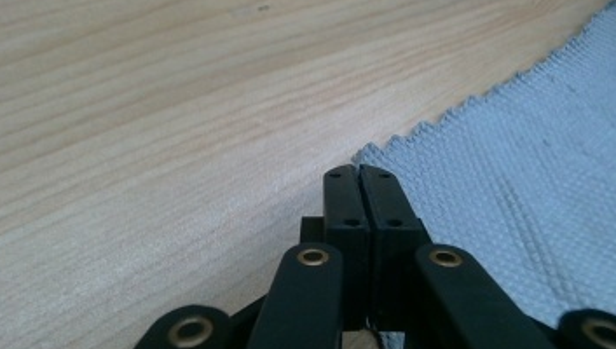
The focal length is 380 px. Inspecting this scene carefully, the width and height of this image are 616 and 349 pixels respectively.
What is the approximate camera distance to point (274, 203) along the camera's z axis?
11.9 cm

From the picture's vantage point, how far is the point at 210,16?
0.16 meters

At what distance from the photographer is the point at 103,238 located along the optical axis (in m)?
0.11

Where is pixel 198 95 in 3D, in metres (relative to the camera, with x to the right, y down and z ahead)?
(-0.039, -0.028, 0.137)

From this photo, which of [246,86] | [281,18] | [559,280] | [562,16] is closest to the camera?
[559,280]

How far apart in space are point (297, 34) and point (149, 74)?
0.06 meters

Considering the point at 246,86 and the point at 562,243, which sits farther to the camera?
the point at 246,86

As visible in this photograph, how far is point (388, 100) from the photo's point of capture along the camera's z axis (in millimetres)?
147

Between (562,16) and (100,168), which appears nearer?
(100,168)

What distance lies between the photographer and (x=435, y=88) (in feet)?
0.50

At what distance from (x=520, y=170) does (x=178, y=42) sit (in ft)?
0.43

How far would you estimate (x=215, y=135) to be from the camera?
12.9cm

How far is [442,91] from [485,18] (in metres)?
0.06

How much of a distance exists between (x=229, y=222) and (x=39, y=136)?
6.7cm

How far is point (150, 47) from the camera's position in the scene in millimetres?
146

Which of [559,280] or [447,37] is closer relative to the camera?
[559,280]

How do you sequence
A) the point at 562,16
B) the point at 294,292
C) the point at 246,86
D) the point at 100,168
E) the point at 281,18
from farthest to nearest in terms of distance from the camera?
1. the point at 562,16
2. the point at 281,18
3. the point at 246,86
4. the point at 100,168
5. the point at 294,292

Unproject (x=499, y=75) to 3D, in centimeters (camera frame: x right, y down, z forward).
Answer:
(8.4, -4.3, 16.3)

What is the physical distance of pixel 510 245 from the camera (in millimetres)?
98

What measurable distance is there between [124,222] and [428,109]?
0.11 meters

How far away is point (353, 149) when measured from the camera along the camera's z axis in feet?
0.43

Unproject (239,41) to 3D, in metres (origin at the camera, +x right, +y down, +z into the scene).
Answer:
(-0.027, -0.054, 0.154)

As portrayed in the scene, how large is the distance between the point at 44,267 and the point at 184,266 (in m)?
0.04
